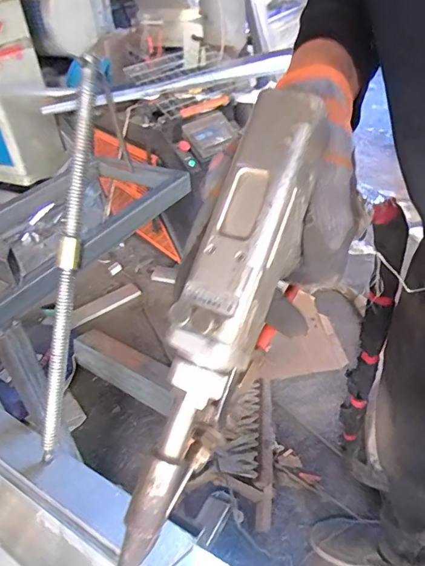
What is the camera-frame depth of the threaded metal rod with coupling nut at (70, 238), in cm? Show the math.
Opposite edges: (93, 55), (44, 461)
True span across the line of sight ≈ 29.4 cm
Span in the image = √((93 - 44)² + (461 - 55)²) = 409 px
Focal length ≈ 440 px
Distance from the camera = focal length × true span / span in the image = 440 × 29.4 / 409 = 31.6 cm
